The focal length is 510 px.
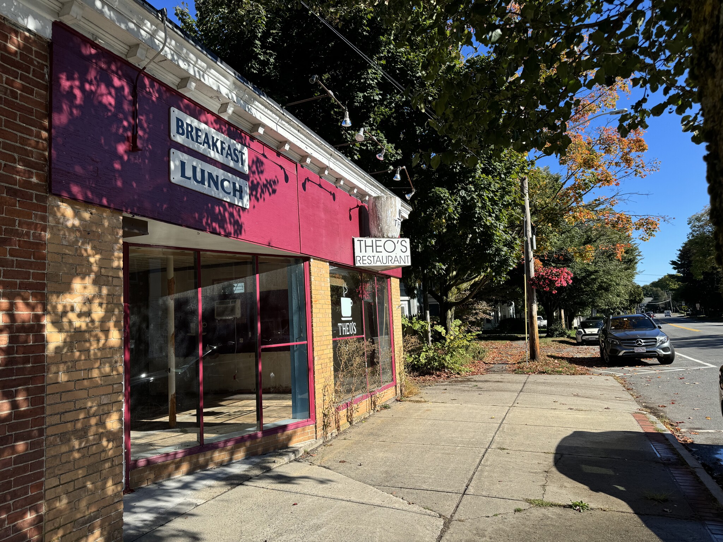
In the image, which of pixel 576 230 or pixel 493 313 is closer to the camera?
pixel 576 230

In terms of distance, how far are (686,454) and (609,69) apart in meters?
5.23

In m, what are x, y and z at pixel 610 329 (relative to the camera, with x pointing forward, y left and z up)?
(17.56, -8.64, -2.01)

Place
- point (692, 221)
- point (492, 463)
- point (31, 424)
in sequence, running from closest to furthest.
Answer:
point (31, 424) → point (492, 463) → point (692, 221)

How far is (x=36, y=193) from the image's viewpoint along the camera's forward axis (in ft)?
12.5

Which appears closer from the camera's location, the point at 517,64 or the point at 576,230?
the point at 517,64

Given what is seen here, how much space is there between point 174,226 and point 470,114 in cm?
357

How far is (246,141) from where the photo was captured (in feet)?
22.1

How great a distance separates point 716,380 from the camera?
1280 centimetres

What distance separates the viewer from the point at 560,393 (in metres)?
11.9

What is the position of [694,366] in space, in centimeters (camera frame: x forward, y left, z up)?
(1562, -1028, -295)

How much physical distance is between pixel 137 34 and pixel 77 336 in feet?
9.14

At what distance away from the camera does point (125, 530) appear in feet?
14.5

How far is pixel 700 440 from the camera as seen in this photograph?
7707 mm

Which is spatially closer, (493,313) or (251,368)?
(251,368)

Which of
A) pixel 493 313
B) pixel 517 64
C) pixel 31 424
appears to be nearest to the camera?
pixel 31 424

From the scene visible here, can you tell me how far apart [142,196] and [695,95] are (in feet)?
17.5

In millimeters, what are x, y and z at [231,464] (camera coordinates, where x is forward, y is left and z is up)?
(6281, 1613, -2406)

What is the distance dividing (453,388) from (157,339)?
348 inches

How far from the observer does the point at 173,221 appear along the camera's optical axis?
5156mm

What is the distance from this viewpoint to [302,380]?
7969 millimetres

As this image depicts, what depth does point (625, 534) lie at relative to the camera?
4.52m

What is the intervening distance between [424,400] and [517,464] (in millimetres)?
4892
